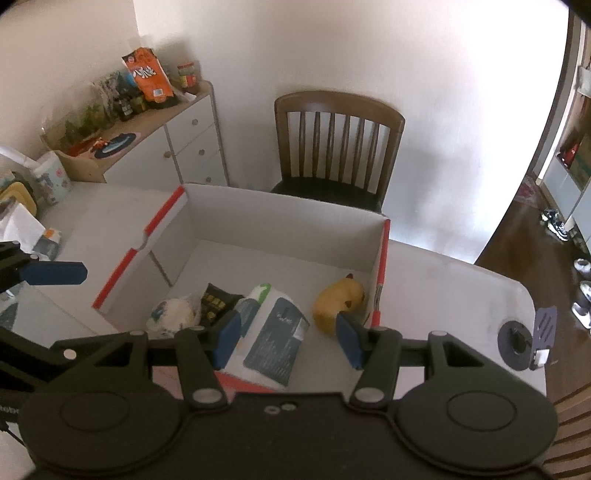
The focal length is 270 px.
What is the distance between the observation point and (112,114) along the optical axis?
76.2 centimetres

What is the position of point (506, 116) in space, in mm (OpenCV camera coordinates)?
(752, -471, 642)

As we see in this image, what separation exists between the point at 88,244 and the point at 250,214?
0.360m

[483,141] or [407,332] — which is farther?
[483,141]

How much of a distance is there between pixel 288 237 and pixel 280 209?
0.156 ft

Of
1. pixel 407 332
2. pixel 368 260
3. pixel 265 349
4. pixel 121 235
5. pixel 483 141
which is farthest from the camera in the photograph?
pixel 483 141

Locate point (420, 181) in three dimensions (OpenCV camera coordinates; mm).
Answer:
(524, -283, 988)

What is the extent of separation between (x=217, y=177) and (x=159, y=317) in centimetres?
100.4

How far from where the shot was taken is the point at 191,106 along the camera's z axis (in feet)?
2.798

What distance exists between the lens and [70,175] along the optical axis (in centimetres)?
58.6

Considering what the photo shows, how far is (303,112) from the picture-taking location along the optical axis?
898mm

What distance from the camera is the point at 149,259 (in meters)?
0.316

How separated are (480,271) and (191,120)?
99.3 cm

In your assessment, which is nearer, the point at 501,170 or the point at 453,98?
the point at 453,98

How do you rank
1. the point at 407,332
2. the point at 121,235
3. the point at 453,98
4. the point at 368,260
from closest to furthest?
1. the point at 407,332
2. the point at 368,260
3. the point at 121,235
4. the point at 453,98

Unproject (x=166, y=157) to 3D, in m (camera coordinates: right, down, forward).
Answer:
(-0.411, -0.319, 0.820)

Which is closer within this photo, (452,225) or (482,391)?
(482,391)

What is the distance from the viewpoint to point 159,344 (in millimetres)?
82

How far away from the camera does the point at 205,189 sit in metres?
0.348

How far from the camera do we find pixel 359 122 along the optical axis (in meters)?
0.873

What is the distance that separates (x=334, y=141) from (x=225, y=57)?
537 mm

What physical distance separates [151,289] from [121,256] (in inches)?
5.86

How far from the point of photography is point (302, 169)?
106.7 centimetres
